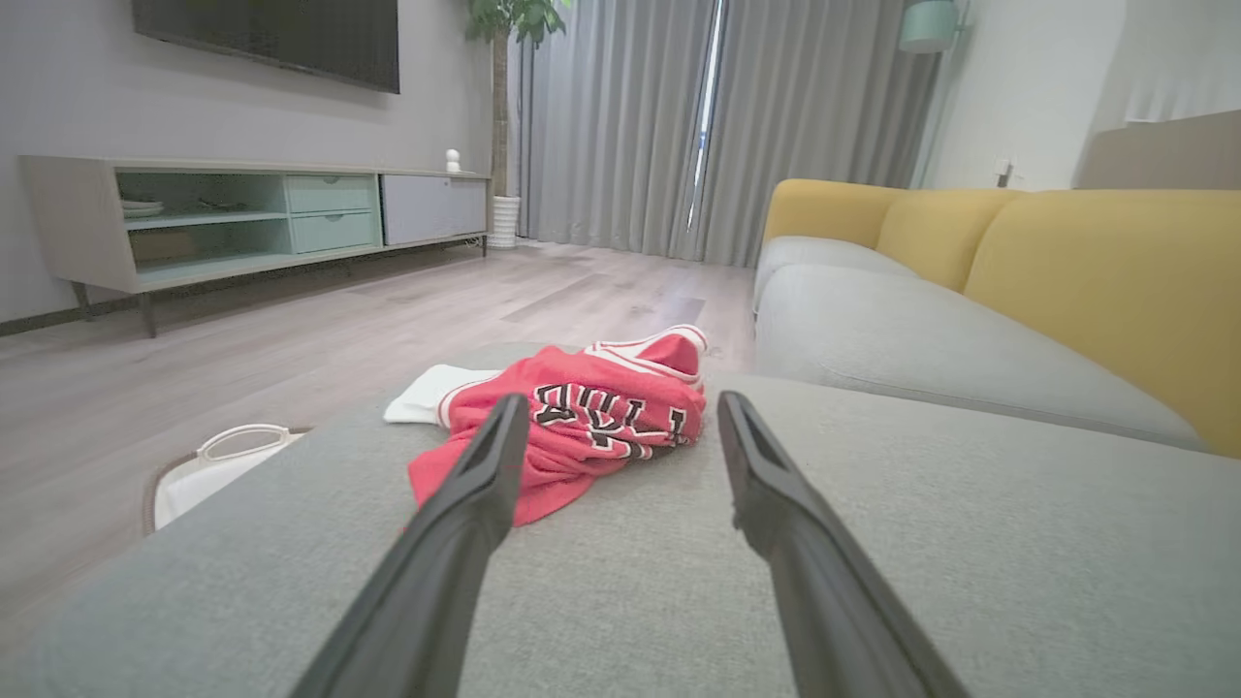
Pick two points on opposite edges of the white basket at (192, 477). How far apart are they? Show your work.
True size ~ 21.7 cm
Opposite edges: (143, 509), (274, 425)
Size in pixels = sqrt((274 - 143)**2 + (509 - 425)**2) = 156 px
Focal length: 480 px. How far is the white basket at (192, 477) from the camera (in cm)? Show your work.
Distance from the camera = focal length * true size / size in pixels = 480 * 21.7 / 156 = 66.8 cm
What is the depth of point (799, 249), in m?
2.02
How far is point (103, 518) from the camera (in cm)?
73.5
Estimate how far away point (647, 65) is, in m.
3.47
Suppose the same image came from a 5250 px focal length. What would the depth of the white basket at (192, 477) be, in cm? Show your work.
Distance from the camera = focal length * true size / size in pixels = 5250 * 21.7 / 156 = 730.3 cm
